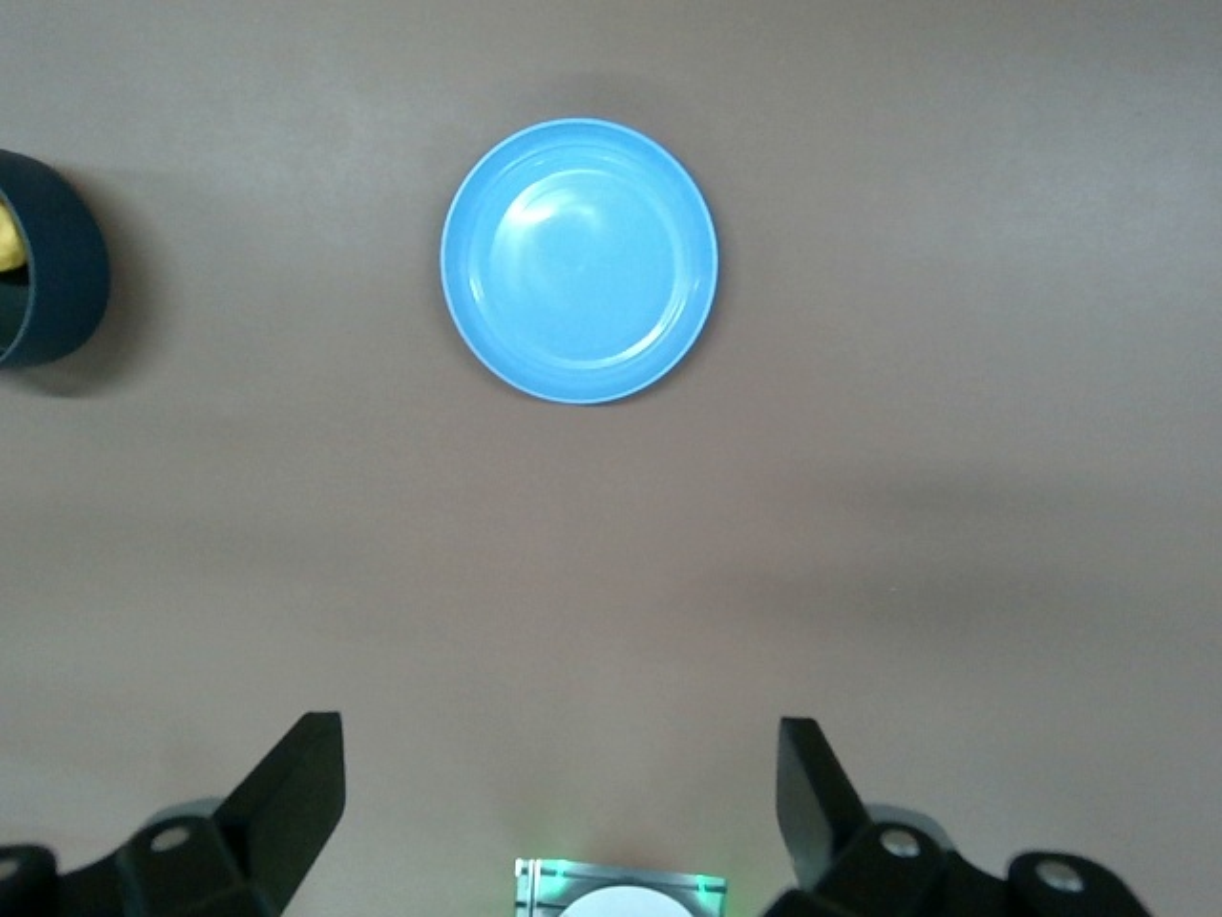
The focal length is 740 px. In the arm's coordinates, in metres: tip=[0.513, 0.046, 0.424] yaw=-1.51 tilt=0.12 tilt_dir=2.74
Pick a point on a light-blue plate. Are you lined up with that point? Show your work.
Light-blue plate: at (579, 239)
Spot straight below the gripper: (624, 417)
Error right in the picture ≈ -0.032 m
Error up in the picture ≈ 0.134 m
Picture right, in the arm's axes = (cos(yaw), sin(yaw)) = (cos(-1.51), sin(-1.51)) = (0.061, -0.998)
Picture up, in the arm's axes = (-sin(yaw), cos(yaw)) = (0.998, 0.061)
Move = error right × picture right + error up × picture up = -0.032 × (0.061, -0.998) + 0.134 × (0.998, 0.061) = (0.132, 0.040) m
Goal = tip + move = (0.513, 0.046) + (0.132, 0.040) = (0.645, 0.086) m
Length of the move = √(0.132² + 0.040²) = 0.138 m
Lined up (within 0.02 m)? 0.138 ≥ 0.02, so no
